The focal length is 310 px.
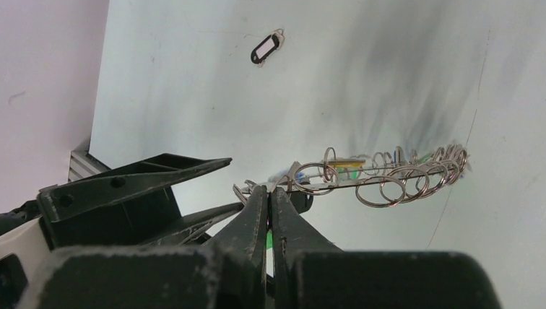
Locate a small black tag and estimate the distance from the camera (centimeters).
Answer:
(266,48), 41.4 centimeters

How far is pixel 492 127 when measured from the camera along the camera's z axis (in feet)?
0.944

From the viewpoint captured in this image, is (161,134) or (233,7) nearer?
(233,7)

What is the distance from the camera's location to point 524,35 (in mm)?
272

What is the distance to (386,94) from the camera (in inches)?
13.34

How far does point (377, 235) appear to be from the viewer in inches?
13.83

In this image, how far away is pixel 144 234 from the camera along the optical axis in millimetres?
247

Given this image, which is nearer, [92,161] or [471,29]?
[471,29]

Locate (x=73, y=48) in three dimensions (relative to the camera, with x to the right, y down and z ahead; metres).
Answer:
(-0.423, -0.226, 0.652)

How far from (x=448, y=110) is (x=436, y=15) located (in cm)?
9.6

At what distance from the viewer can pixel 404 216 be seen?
13.18 inches

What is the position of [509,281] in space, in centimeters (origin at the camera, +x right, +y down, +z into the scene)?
(22.1, 11.9, 28.6)

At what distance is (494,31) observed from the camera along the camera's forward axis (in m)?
0.284

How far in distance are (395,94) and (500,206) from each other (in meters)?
0.146

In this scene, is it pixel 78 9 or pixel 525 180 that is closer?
pixel 525 180

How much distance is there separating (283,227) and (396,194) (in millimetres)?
280

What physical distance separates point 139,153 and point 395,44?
475mm

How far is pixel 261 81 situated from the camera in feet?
1.400
